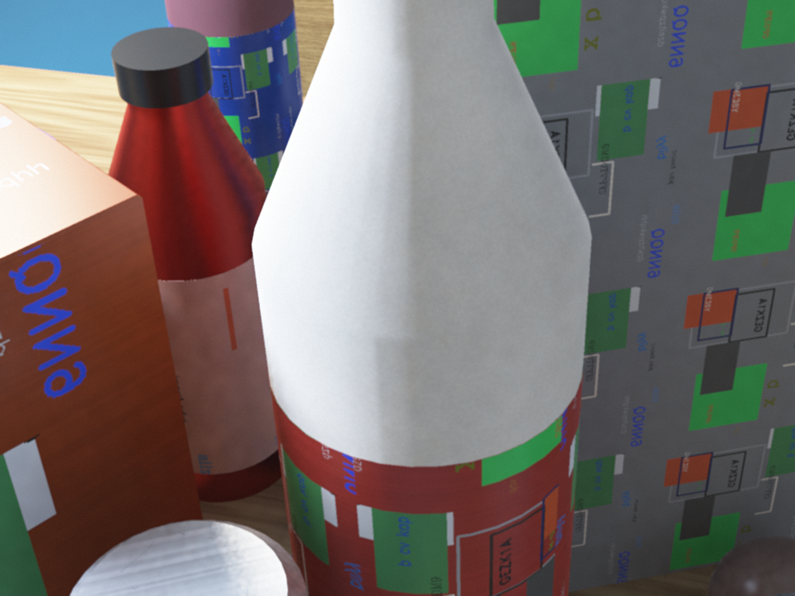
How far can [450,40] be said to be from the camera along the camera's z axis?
242 mm

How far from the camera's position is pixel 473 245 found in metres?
0.25

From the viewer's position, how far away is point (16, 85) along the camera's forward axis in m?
0.76

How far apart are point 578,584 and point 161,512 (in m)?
0.16

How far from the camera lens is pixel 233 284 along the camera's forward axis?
423 millimetres

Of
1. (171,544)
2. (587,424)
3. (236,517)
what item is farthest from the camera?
(236,517)

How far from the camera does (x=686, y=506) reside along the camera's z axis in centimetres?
42.2

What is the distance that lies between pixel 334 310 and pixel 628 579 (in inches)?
8.79

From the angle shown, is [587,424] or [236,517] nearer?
[587,424]

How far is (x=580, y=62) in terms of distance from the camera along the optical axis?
1.032ft

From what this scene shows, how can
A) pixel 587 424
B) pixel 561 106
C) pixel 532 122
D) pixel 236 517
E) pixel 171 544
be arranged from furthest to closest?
pixel 236 517 > pixel 587 424 > pixel 561 106 > pixel 171 544 > pixel 532 122

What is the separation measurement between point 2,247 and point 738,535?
0.28m

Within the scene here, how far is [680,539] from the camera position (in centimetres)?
43.2

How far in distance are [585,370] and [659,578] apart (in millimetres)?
106

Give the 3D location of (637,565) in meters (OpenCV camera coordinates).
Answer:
(0.082, 0.092, 0.436)

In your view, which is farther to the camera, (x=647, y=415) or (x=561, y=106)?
(x=647, y=415)

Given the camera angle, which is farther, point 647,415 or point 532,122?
point 647,415

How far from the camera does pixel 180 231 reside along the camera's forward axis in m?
0.41

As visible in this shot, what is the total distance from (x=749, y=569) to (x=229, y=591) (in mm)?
189

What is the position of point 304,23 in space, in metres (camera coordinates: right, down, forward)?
(-0.133, -0.392, 1.817)

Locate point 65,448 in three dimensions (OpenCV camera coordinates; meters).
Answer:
(-0.079, 0.036, 0.303)

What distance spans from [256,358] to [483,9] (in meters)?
0.23

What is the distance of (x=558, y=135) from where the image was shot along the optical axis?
326 millimetres
